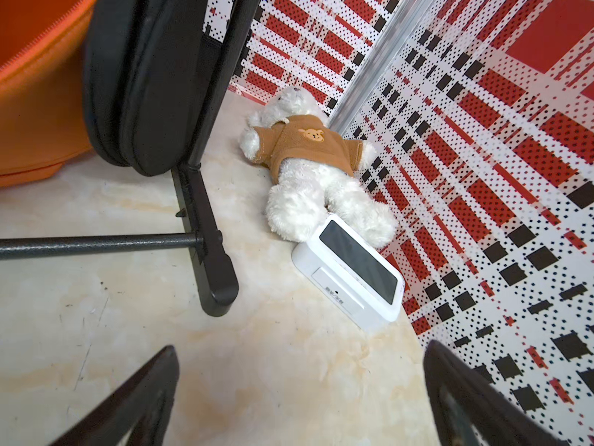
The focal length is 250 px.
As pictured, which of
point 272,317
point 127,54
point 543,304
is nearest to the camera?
point 127,54

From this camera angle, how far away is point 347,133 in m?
0.62

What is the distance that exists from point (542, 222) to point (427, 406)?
239mm

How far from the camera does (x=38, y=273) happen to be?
0.586 feet

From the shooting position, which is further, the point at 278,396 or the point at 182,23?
the point at 278,396

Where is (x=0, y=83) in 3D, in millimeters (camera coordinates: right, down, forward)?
(-136, -60, 113)

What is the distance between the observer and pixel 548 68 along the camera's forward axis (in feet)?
1.00

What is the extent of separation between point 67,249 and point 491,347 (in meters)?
0.46

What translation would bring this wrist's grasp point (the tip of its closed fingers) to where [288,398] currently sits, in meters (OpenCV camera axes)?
(-0.008, 0.091, 0.120)

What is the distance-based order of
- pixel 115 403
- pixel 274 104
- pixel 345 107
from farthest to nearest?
1. pixel 345 107
2. pixel 274 104
3. pixel 115 403

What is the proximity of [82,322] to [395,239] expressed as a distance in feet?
1.42

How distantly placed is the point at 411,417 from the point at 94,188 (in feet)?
1.27

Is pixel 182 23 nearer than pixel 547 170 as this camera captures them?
Yes

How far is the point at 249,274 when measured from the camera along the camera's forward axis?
27.0cm

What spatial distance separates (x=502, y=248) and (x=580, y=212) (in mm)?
78

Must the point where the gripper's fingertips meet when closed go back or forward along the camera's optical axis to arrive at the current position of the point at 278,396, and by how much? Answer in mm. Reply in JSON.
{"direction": "forward", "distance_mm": 118}

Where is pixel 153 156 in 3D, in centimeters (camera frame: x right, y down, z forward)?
(-11.8, -5.1, 20.5)

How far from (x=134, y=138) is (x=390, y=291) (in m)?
0.29

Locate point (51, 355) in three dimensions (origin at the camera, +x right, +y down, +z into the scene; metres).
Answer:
(-0.155, 0.078, 0.158)

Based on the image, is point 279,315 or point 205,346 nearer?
point 205,346

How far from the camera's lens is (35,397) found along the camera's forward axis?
145 millimetres

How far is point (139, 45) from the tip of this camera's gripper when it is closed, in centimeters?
16.0

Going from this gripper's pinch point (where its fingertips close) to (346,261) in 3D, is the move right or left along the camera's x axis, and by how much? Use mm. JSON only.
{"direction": "right", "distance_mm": 58}

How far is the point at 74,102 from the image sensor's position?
6.12 inches

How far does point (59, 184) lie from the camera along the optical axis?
0.22 m

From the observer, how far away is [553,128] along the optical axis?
0.967ft

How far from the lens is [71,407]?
0.15 metres
